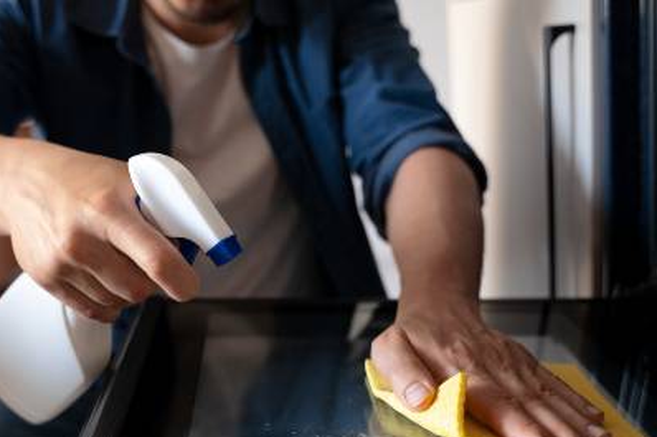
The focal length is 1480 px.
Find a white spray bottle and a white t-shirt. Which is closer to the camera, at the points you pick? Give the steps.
White spray bottle: pixel (71, 342), depth ≈ 108.6 cm
White t-shirt: pixel (231, 170), depth ≈ 143.5 cm
Comparison: 108.6 < 143.5
Closer: white spray bottle
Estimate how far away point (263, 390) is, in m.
1.049
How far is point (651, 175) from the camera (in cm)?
114.1
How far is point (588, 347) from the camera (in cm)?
109.7
